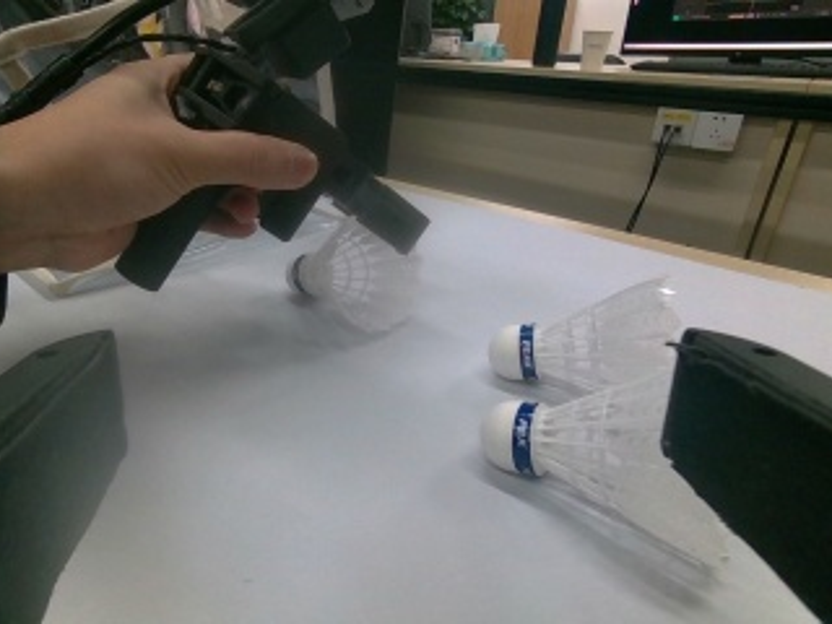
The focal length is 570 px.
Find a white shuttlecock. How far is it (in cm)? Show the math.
Position in the image: (586, 440)
Edge pixels: (597, 503), (658, 376)
Size in the image = sqrt((658 - 597)**2 + (503 - 376)**2) = 141 px
Physical size ~ 4.4 cm
Distance = focal length * physical size / size in the image = 570 * 4.4 / 141 = 17.8 cm
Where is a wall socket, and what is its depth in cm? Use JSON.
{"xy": [708, 131], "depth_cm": 122.8}
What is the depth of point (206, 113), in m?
0.22
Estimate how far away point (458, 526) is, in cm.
18.5
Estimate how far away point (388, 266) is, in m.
0.32
